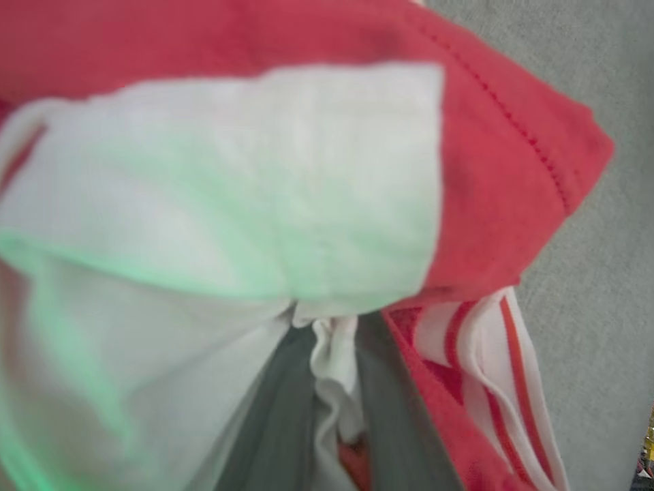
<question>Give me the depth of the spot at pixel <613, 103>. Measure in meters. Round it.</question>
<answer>~0.14 meters</answer>
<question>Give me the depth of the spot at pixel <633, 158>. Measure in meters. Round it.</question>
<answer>~0.14 meters</answer>
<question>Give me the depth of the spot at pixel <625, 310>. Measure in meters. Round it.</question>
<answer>~0.14 meters</answer>
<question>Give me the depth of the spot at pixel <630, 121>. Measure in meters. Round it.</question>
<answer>~0.14 meters</answer>
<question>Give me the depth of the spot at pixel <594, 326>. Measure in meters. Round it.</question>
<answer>~0.13 meters</answer>
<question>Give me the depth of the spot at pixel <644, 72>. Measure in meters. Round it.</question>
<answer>~0.15 meters</answer>
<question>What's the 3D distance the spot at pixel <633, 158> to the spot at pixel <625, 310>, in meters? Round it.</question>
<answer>~0.07 meters</answer>
